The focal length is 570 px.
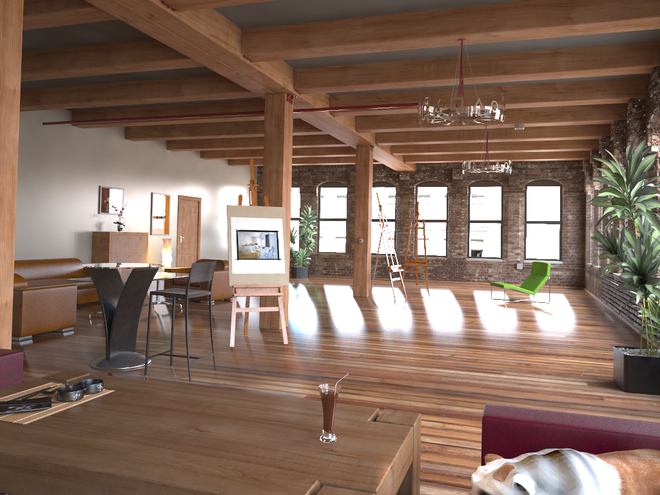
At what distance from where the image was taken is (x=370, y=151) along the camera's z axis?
11704 millimetres

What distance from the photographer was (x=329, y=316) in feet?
28.7

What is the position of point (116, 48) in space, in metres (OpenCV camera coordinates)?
(-2.43, -1.97, 6.52)

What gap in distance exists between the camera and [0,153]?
339 cm

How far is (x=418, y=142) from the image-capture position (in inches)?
446

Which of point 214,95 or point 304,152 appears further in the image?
point 304,152

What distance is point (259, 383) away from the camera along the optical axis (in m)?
4.72

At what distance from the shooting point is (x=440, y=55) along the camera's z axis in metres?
6.72

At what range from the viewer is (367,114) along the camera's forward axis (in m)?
8.84

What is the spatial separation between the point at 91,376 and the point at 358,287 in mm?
9084

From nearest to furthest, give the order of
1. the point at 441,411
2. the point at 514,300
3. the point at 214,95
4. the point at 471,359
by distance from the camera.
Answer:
the point at 441,411, the point at 471,359, the point at 214,95, the point at 514,300

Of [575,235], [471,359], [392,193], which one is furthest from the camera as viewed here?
[392,193]

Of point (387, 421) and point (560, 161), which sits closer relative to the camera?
point (387, 421)

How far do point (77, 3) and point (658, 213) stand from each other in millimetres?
6976

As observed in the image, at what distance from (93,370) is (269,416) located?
3484 mm

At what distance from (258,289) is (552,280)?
35.4 ft

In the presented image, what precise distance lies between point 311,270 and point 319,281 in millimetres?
1859

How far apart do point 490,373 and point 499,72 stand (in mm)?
3428

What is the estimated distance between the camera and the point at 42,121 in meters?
9.75

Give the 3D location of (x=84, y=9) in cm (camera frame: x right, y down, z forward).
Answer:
(-210, -181, 488)

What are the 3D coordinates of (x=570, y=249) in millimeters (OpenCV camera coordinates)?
(6238, 727, 14834)

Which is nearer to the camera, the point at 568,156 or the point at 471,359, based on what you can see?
the point at 471,359

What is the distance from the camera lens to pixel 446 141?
1117 cm
